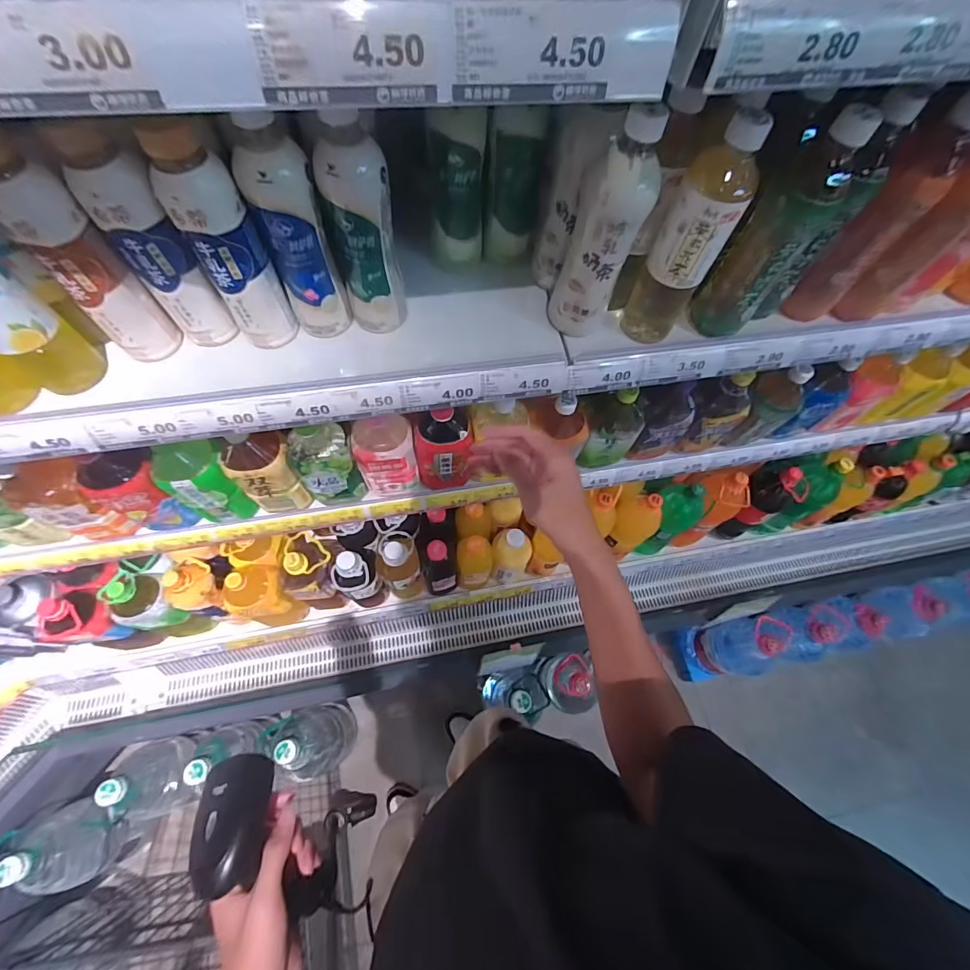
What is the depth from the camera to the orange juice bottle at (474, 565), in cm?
99.8
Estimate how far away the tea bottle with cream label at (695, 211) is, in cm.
42.9
